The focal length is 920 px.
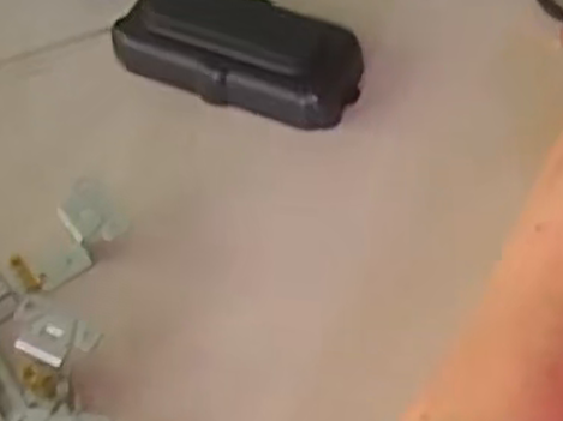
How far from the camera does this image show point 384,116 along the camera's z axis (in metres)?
0.396

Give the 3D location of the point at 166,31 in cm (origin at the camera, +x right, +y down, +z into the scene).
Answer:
(-4.9, -7.6, 40.5)

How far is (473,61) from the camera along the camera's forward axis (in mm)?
406

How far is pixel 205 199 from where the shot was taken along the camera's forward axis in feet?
1.246

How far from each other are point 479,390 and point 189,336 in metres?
0.123

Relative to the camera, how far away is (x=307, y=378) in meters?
0.329

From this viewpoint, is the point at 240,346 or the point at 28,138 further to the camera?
the point at 28,138

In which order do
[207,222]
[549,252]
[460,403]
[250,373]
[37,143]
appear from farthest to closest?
[37,143]
[207,222]
[250,373]
[549,252]
[460,403]

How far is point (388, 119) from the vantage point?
395mm

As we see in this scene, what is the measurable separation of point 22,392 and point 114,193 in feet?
0.292

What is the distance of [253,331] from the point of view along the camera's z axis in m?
0.344

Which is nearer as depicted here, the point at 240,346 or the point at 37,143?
the point at 240,346

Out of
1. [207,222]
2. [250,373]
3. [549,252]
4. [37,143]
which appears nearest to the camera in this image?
[549,252]

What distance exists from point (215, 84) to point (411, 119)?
85 mm

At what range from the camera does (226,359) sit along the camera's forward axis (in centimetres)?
33.8

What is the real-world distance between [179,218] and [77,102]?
0.086 m

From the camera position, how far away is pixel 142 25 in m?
0.411

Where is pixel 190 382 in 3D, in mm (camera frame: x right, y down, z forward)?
(-33, 62, 333)

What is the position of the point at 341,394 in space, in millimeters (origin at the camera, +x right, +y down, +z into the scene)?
(21, 66, 324)

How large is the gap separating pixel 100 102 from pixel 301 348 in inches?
6.09

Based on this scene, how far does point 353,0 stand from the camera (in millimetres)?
429

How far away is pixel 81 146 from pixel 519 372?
22.7cm
